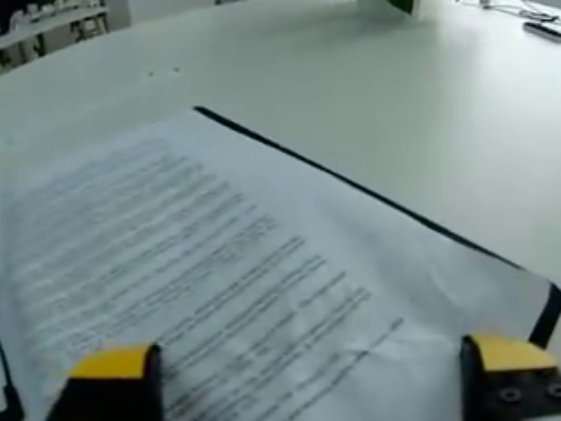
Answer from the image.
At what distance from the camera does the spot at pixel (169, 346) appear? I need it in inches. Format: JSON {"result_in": 5.0}
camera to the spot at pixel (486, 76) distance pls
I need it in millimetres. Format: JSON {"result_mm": 357}
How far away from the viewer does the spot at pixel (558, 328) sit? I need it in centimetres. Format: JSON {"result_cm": 12.1}
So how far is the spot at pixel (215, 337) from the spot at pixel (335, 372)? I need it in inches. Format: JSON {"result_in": 1.8}
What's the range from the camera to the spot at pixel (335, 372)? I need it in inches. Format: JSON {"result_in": 4.5}
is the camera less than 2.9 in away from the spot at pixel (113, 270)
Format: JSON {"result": false}
